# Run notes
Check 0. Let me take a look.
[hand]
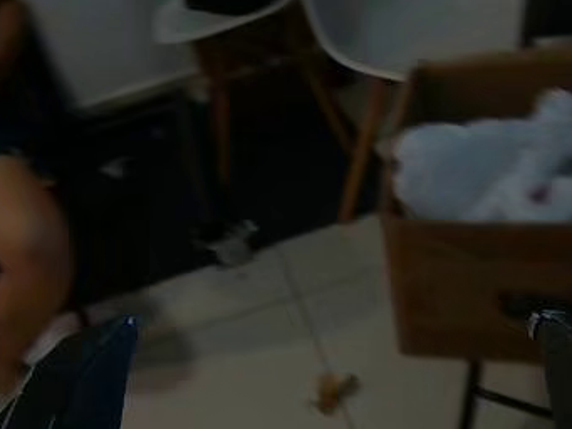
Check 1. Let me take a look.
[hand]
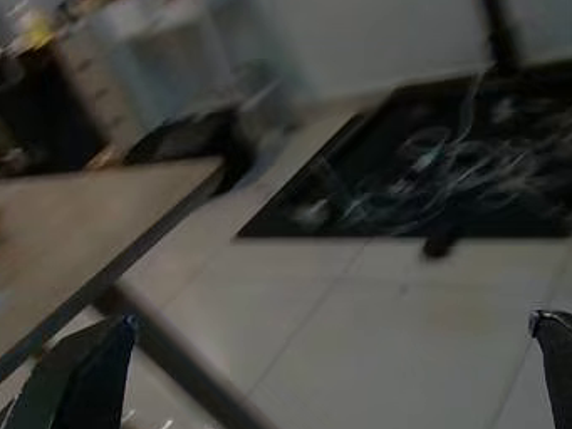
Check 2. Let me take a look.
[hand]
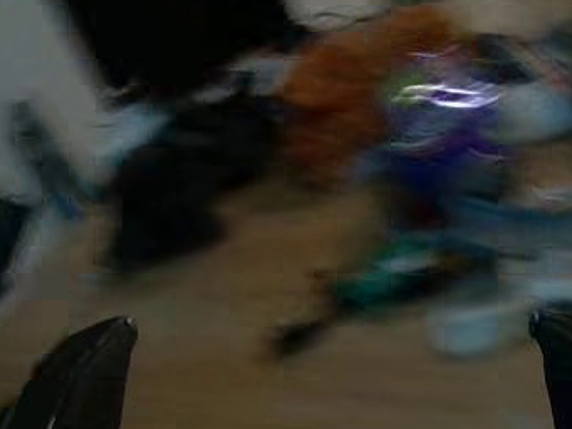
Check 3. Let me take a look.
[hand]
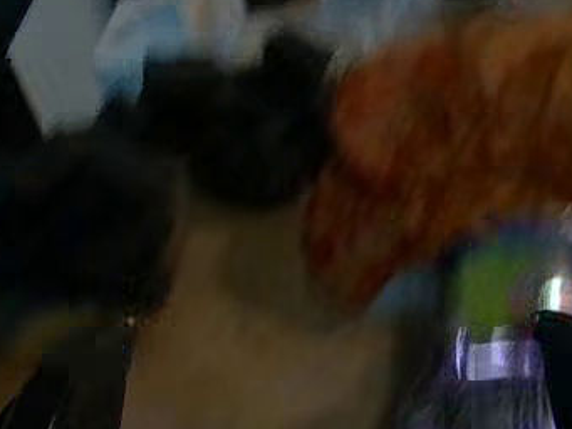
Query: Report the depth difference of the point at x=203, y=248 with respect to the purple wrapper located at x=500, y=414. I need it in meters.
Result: By about 0.159 metres.
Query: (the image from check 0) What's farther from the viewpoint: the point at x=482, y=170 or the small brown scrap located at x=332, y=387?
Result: The small brown scrap located at x=332, y=387.
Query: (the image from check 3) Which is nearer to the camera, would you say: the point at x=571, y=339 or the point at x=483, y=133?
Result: That's the point at x=571, y=339.
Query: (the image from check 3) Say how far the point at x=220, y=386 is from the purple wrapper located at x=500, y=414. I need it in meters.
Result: Around 0.122 metres, point to point.
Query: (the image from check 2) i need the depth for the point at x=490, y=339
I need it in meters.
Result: The depth is 0.302 metres.
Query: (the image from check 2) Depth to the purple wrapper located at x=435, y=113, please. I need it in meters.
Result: Approximately 0.393 metres.
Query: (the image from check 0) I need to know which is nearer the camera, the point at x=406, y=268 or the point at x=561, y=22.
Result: Pretty sure it's the point at x=406, y=268.
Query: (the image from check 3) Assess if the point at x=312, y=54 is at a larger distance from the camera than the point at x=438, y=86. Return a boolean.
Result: true
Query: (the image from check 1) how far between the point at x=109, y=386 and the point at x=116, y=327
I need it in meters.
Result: Roughly 0.011 metres in a straight line.
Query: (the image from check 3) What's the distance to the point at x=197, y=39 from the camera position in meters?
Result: It's about 0.451 metres away.
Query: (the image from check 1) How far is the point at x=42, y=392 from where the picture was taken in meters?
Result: 0.080 metres from the camera.
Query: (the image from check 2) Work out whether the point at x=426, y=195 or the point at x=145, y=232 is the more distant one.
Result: That would be the point at x=145, y=232.
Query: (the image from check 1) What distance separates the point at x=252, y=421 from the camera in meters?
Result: Its depth is about 0.763 metres.
